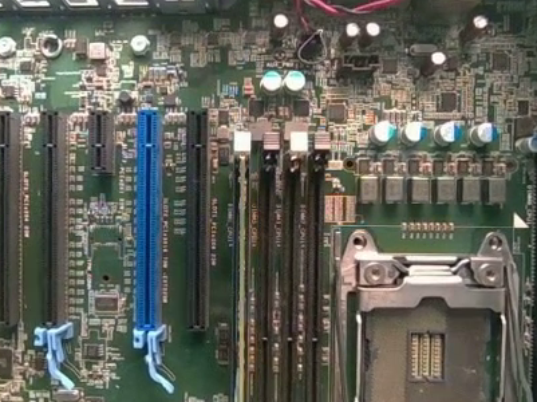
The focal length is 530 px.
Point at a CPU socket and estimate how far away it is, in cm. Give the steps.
Position in the image: (427, 351)
Endpoints: (331, 351), (524, 357)
Apparent span = √((524 − 331)² + (357 − 351)²) = 193 px
Real span ≈ 7.8 cm
Distance = focal length × real span / apparent span = 530 × 7.8 / 193 = 21.4 cm
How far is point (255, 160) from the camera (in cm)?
22.0
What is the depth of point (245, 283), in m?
0.22
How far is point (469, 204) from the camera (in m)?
0.22
